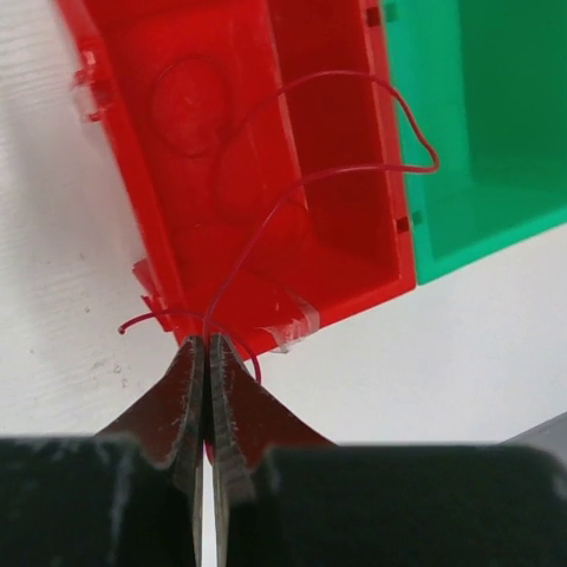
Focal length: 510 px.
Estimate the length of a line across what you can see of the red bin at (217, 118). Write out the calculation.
True span ≈ 12.0 cm
Edge pixels: (126, 188), (397, 134)
Apparent span = √((397 − 126)² + (188 − 134)²) = 276 px
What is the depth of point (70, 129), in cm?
25.2
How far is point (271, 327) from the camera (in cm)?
23.0
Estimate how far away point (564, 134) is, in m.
0.271
